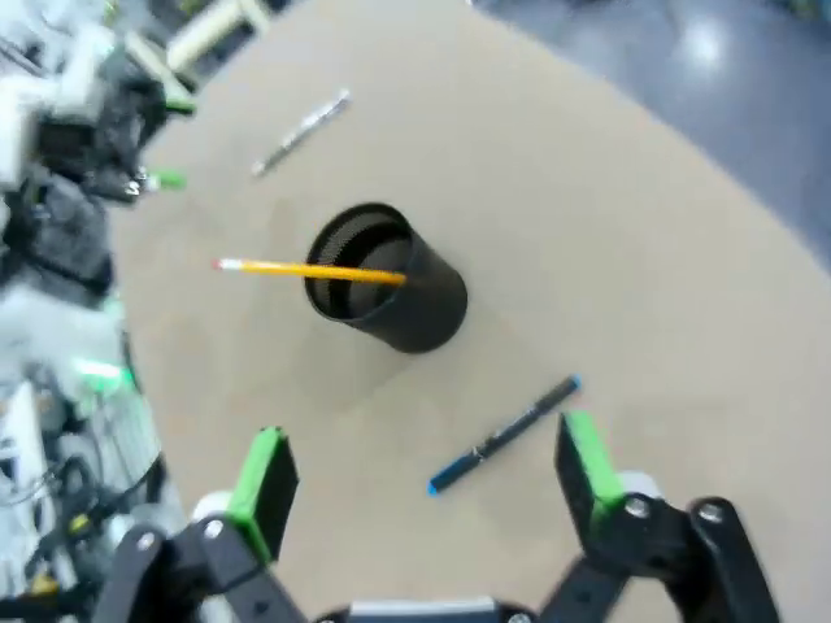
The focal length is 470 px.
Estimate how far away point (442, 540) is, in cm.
31.9
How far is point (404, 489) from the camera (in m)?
0.340
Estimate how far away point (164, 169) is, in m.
0.618
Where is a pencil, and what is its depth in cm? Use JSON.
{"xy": [313, 271], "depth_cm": 30.2}
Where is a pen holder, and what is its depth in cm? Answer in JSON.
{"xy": [417, 314], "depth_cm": 30.8}
